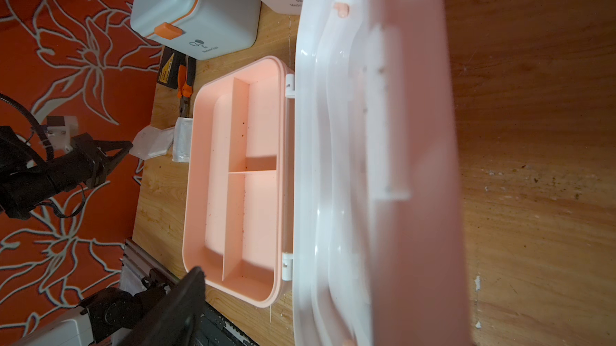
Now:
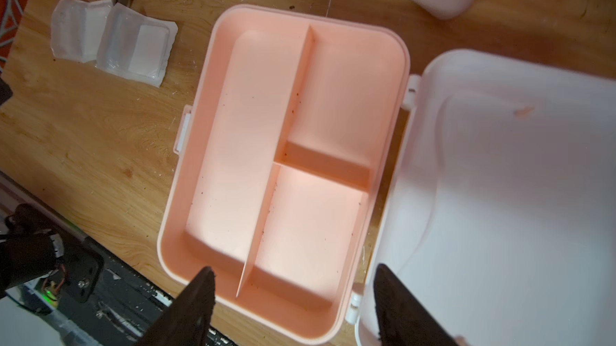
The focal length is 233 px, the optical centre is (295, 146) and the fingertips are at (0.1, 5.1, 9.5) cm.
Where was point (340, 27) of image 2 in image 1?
[246, 68]
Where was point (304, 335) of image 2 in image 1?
[261, 300]
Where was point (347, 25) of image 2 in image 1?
[250, 65]
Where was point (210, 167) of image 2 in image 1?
[212, 195]
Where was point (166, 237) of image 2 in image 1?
[187, 250]
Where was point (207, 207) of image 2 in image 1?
[213, 224]
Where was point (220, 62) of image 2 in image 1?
[204, 123]
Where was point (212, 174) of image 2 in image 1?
[212, 200]
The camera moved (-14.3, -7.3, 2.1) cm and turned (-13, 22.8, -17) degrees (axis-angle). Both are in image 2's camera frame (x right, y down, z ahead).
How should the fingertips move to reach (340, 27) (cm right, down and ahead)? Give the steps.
Match in image 1: (246, 68)
Lens distortion: small
With the camera's turn undone = (246, 68) rotated by (13, -22.8, 17) degrees = (165, -49)
Shift in x = 165 - 340 = -175 px
Pixels from centre = 165 - 295 = -130 px
Depth = (focal length * move right - pixels from centre * move ahead) / shift = (233 * (-14.3) - (-130) * 2.1) / (-175) = (-3331.9 - (-273)) / (-175) = -3058.9 / (-175) = 17.5 cm
Right of the camera ≈ 3.4 cm
Down from the camera ≈ -8.4 cm
Offset = (right, down, depth) - fingertips = (3.4, -8.4, 17.5) - (0.1, 5.1, 9.5) = (3.3, -13.5, 8.0) cm
Between the fingers? no
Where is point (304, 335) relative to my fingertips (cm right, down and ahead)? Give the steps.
Match in image 1: (261, 300)
Lens distortion: small
With the camera's turn undone = (261, 300) rotated by (13, -22.8, 17) degrees = (124, 222)
Shift in x = 124 - 304 = -180 px
Pixels from centre = 124 - 295 = -171 px
Depth = (focal length * move right - pixels from centre * move ahead) / shift = (233 * (-14.3) - (-171) * 2.1) / (-180) = (-3331.9 - (-359.1)) / (-180) = -2972.8 / (-180) = 16.5 cm
Right of the camera ≈ 0.7 cm
Down from the camera ≈ 12.6 cm
Offset = (right, down, depth) - fingertips = (0.7, 12.6, 16.5) - (0.1, 5.1, 9.5) = (0.6, 7.5, 7.0) cm
Between the fingers? no
